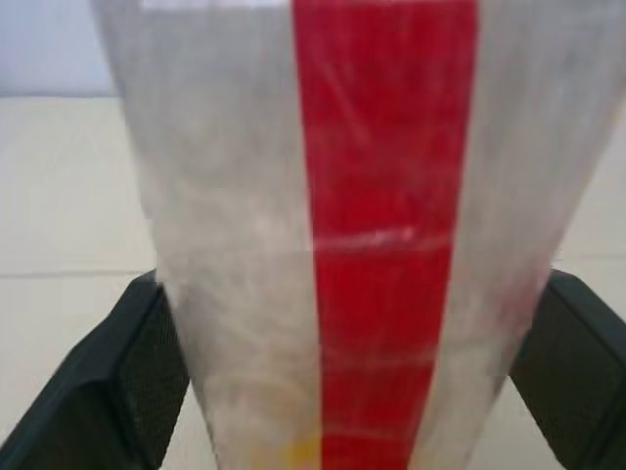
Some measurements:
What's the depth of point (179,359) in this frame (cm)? 7 centimetres
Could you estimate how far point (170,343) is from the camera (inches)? 3 inches
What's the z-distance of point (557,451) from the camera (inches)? 3 inches
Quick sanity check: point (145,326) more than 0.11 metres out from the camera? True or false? False
